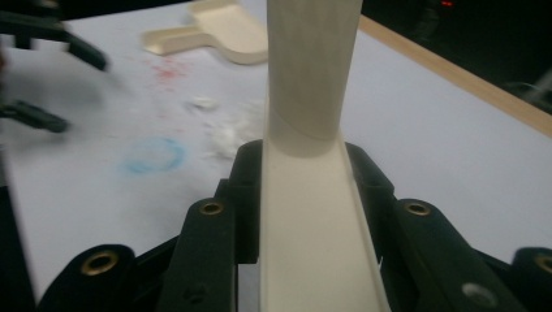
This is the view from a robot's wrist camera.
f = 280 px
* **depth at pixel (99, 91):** 12.2 inches
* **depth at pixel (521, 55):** 53.3 inches
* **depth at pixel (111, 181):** 9.3 inches
